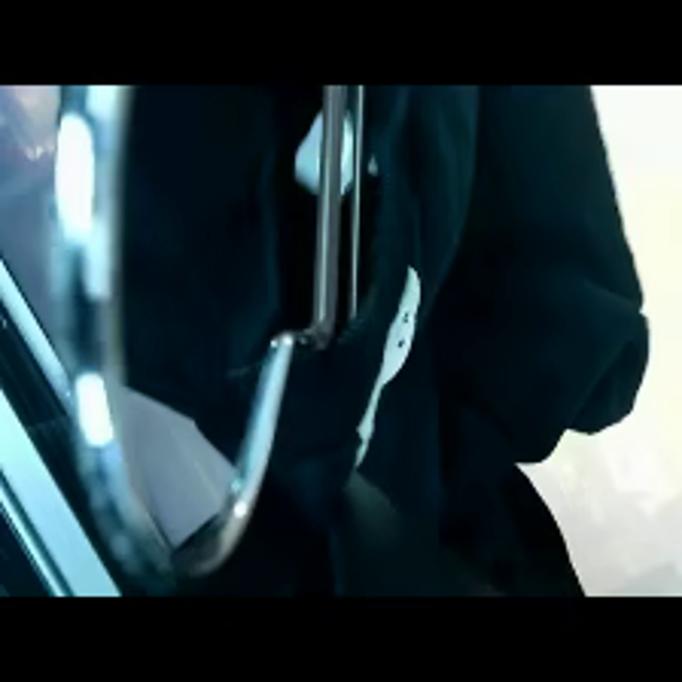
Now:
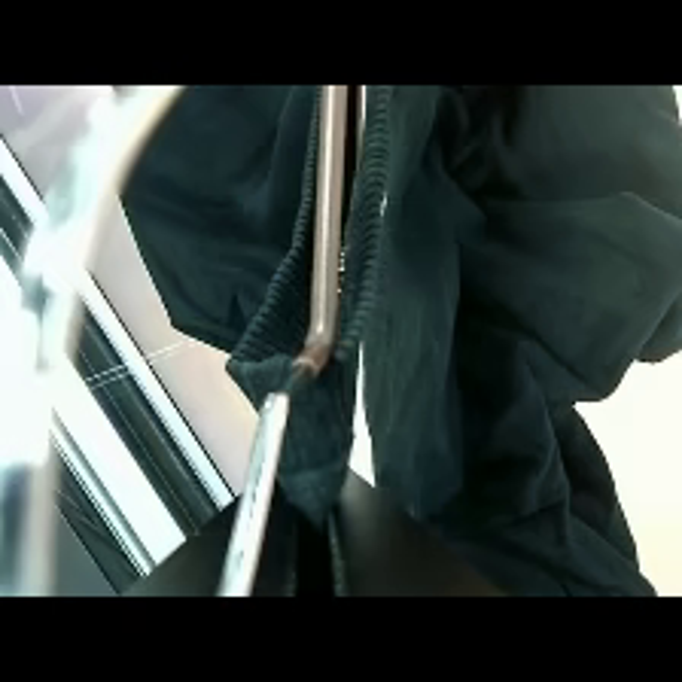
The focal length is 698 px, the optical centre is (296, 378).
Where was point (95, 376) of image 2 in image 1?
[38, 427]
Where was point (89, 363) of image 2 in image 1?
[33, 414]
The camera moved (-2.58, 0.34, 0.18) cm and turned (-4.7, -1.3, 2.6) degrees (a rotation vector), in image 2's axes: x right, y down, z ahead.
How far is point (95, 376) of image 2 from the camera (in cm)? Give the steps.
Match in image 1: (38, 427)
Lens distortion: small
With the camera's turn undone = (38, 427) rotated by (4.7, 1.3, -2.6) degrees = (58, 381)
Disparity in x = 58 - 95 = -37 px
Pixels from centre = 58 - 296 = -238 px
Depth = (focal length · move right - pixels from centre · move ahead) / disparity = (698 · (-2.58) - (-238) · 0.18) / (-37) = (-1800.84 - (-42.84)) / (-37) = -1758 / (-37) = 47.5 cm
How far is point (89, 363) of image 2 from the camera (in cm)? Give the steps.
Match in image 1: (33, 414)
Lens distortion: small
With the camera's turn undone = (33, 414) rotated by (4.7, 1.3, -2.6) degrees = (52, 368)
Disparity in x = 52 - 89 = -37 px
Pixels from centre = 52 - 296 = -244 px
Depth = (focal length · move right - pixels from centre · move ahead) / disparity = (698 · (-2.58) - (-244) · 0.18) / (-37) = (-1800.84 - (-43.92)) / (-37) = -1756.92 / (-37) = 47.5 cm
